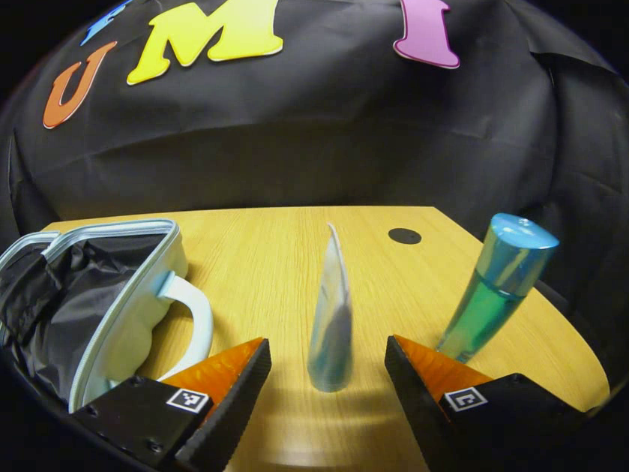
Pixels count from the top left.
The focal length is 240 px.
[request] Compare the depth of point (477, 172) and the blue cap at pixel (513, 254). Which is farther?
[reply] Point (477, 172).
[request] So how far away from us is the wooden table at pixel (276, 268) in this picture, in centimeters?
[reply] Approx. 26.2 cm.
[request] Tell me how far into the scene point (402, 343) sits, measured from the camera. [centimeters]
[reply] Approx. 11.9 cm.
